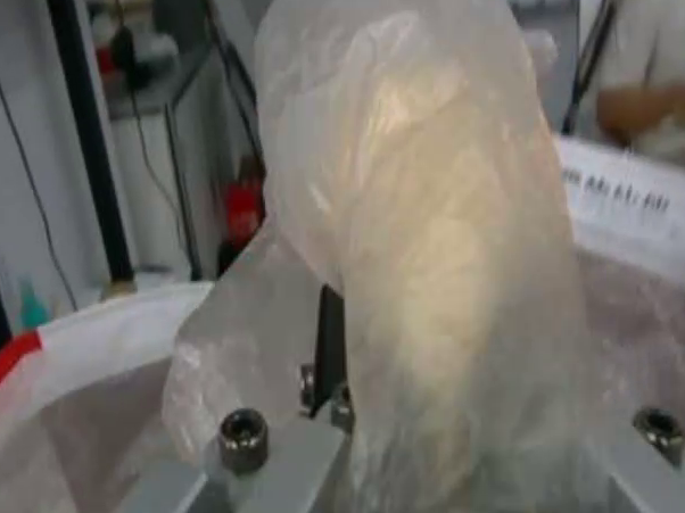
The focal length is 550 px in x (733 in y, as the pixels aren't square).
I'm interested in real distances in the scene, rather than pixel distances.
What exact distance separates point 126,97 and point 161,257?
0.386 meters

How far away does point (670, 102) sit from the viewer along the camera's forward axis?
1.451m

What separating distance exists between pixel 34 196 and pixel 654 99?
5.054ft

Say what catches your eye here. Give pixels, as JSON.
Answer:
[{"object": "clear bag", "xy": [418, 239]}]

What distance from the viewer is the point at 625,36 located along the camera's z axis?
5.275 ft

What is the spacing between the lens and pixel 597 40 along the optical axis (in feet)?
5.869

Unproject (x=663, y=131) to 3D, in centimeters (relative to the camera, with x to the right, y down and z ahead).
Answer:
(87.9, -25.7, 147.7)

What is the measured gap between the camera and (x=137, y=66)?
5.885ft

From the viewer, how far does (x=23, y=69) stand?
3.671 ft

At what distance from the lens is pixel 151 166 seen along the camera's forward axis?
1.739 m

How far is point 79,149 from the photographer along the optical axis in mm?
1321

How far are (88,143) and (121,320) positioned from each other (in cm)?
112.8

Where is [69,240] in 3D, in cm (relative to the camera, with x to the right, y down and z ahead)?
(-60.9, -2.6, 125.1)

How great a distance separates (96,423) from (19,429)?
31 millimetres

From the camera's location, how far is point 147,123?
5.572ft
